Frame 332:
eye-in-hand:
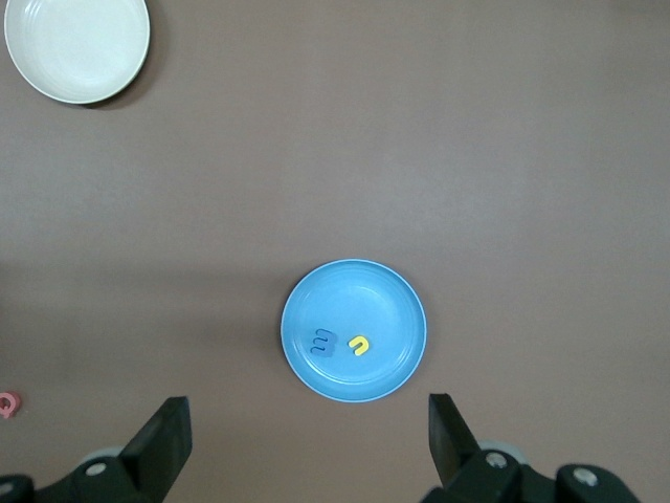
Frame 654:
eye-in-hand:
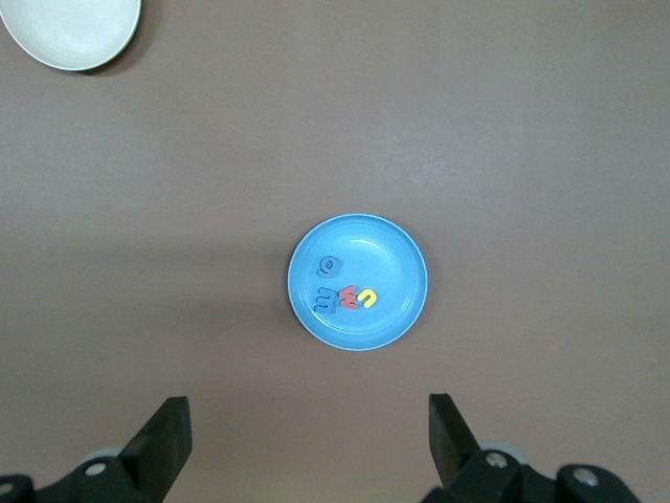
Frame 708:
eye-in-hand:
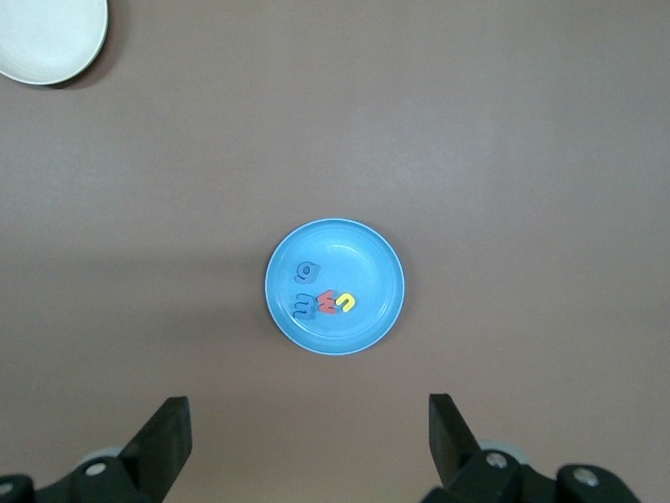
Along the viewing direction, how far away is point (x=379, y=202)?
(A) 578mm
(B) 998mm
(A) 578mm
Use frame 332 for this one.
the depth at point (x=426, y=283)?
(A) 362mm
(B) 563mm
(B) 563mm
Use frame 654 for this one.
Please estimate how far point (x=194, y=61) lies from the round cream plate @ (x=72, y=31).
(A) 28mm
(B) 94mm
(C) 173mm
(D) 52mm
(C) 173mm
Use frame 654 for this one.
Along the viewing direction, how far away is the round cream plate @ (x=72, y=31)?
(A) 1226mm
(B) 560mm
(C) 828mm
(B) 560mm
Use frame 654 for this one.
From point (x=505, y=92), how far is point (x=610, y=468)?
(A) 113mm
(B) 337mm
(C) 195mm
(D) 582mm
(D) 582mm
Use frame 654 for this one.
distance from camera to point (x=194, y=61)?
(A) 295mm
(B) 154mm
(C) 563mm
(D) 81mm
(C) 563mm
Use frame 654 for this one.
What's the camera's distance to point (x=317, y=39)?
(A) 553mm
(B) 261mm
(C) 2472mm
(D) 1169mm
(A) 553mm
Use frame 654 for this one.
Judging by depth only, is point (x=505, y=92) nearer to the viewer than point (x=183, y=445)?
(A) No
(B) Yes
(A) No
